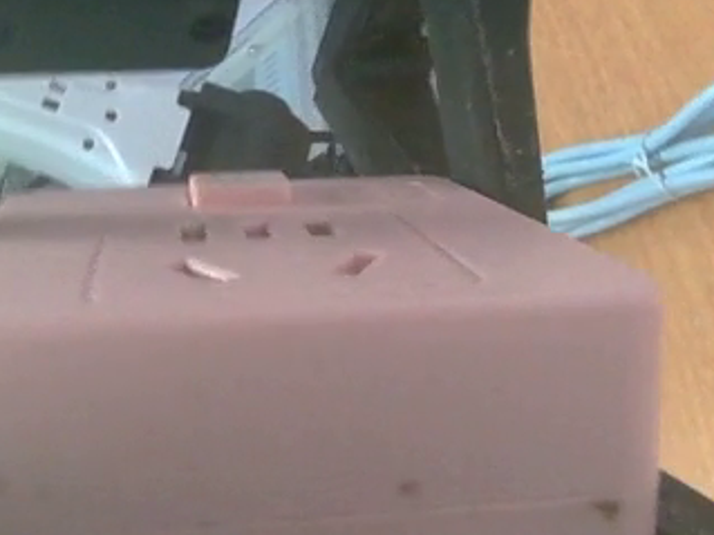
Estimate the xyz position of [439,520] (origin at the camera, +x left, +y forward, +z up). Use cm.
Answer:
(-0.6, 7.5, -2.0)

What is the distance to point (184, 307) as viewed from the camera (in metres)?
0.070

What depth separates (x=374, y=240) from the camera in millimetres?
89

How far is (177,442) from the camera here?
69 mm

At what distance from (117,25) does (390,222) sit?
82mm

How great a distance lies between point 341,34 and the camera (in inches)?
6.16

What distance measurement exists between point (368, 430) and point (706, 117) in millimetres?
370

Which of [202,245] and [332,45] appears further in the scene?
[332,45]

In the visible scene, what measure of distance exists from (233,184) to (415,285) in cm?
3.6

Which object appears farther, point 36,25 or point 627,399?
point 36,25

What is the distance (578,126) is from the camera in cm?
47.3

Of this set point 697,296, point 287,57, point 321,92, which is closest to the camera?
point 321,92

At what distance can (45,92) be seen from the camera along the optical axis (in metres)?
0.409

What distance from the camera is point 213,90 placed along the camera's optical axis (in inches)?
17.16

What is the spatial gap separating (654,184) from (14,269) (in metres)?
0.371

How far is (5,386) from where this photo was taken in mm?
65

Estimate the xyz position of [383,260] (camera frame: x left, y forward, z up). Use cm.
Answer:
(-0.2, 8.4, 0.1)

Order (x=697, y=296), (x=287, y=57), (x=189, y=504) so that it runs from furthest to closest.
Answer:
1. (x=287, y=57)
2. (x=697, y=296)
3. (x=189, y=504)

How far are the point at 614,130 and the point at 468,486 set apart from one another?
0.407m

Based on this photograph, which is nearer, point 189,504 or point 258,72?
point 189,504

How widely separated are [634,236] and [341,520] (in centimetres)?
37.5

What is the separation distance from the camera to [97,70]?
0.160m

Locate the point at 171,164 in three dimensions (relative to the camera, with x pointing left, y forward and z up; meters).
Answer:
(0.091, 0.422, 0.050)
